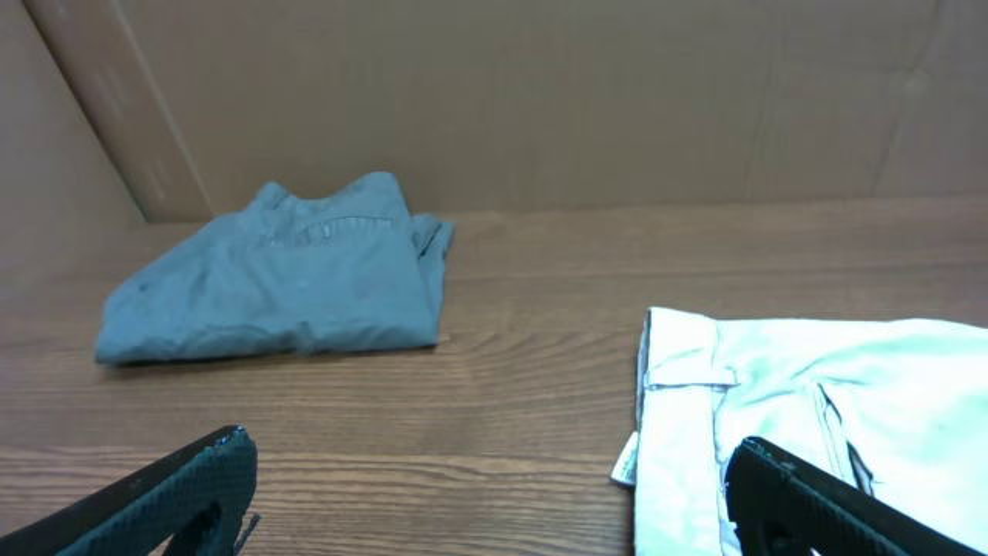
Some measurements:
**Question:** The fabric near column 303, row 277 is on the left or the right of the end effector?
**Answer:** left

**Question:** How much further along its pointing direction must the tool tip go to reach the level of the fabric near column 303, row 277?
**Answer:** 0.322 m

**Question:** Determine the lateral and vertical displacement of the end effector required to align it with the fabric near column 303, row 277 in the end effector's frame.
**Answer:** left 0.168 m, down 0.119 m

